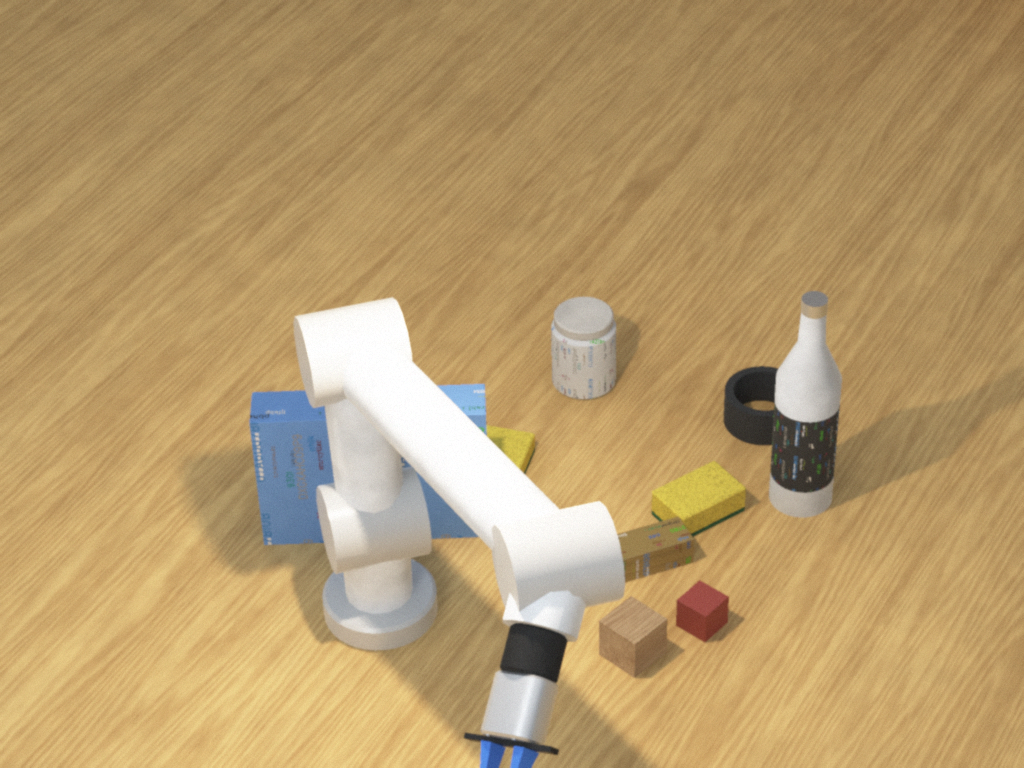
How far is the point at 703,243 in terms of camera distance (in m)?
3.290

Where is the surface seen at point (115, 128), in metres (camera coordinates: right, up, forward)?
(-0.591, 0.381, 3.547)

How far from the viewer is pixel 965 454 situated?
2937mm

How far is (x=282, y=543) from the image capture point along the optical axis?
2838 millimetres

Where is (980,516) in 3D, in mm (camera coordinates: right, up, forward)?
(561, -159, 2850)

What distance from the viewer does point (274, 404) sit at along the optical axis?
2741mm

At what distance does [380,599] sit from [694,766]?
0.404 metres

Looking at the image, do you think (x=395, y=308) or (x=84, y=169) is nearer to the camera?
(x=395, y=308)

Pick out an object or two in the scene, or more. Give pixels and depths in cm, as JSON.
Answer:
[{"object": "sponge", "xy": [700, 498], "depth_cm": 282.9}, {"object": "jar", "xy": [583, 348], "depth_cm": 297.5}]

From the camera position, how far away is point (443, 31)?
3740mm

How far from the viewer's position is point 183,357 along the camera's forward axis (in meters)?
3.121

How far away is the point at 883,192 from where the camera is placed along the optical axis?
3374 mm

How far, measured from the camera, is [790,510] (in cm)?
285.3

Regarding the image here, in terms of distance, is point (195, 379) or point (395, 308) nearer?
point (395, 308)

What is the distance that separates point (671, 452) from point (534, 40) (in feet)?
3.265

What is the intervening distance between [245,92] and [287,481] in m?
1.018

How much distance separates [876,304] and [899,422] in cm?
24.3

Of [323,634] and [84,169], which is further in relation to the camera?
[84,169]
